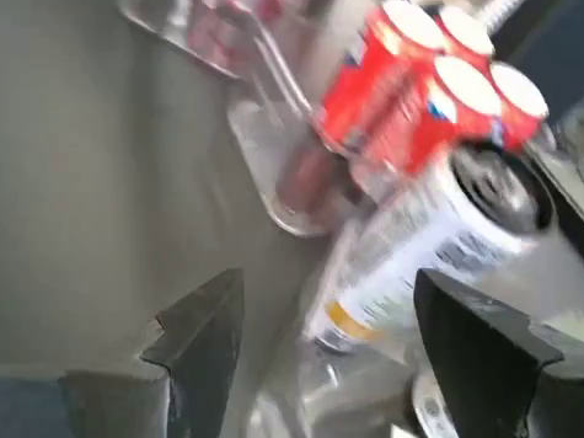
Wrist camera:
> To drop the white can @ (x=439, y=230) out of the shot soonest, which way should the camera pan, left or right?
Left
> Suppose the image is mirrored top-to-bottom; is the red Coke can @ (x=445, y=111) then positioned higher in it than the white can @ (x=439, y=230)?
No
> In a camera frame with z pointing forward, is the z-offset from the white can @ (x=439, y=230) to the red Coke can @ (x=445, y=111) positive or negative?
Positive
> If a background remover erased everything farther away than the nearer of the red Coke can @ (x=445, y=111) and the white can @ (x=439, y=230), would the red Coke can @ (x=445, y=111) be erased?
Yes
